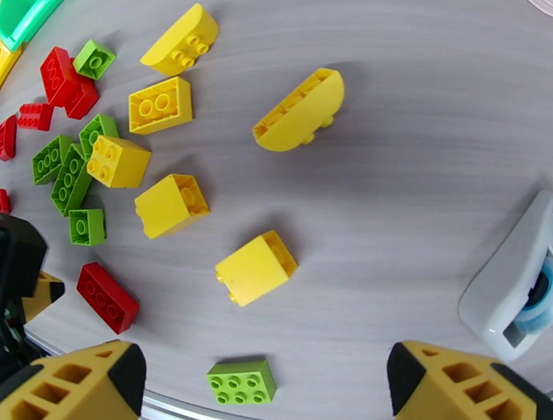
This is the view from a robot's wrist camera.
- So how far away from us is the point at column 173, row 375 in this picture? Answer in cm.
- 24.2 cm
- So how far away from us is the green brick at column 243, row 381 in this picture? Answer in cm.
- 20.3 cm
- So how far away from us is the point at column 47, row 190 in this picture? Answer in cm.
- 27.3 cm
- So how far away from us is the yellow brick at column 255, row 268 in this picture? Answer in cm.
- 18.3 cm
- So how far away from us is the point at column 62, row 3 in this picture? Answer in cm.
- 26.8 cm
